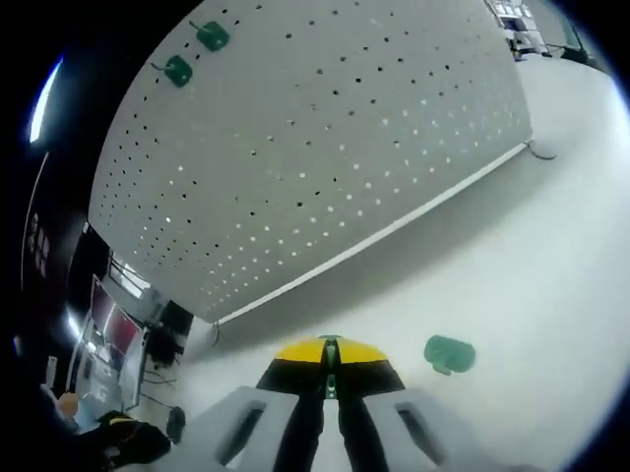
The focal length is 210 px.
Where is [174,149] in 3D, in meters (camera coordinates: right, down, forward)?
(-0.171, -0.102, 0.169)

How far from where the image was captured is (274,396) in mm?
53

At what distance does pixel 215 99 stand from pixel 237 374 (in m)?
0.36

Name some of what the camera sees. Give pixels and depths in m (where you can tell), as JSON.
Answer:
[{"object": "white pegboard", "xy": [325, 148], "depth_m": 0.195}, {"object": "white table", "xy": [551, 246]}]

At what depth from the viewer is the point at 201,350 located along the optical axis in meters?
0.36

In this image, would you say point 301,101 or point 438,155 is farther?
point 438,155

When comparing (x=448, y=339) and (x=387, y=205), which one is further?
(x=387, y=205)

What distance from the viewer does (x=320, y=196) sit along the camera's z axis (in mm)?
227

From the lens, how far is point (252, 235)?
0.25 m

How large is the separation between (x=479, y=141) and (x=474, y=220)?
10.8cm

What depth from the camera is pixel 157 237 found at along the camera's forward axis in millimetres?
235

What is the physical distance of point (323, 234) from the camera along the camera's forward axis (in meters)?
0.26

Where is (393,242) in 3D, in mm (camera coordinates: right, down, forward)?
(82, 1, 253)

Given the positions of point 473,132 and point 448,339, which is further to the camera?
point 473,132

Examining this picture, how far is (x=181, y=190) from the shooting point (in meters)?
0.20

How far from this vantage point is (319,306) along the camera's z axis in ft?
0.85

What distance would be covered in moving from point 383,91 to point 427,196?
0.14 m

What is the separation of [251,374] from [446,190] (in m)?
0.37
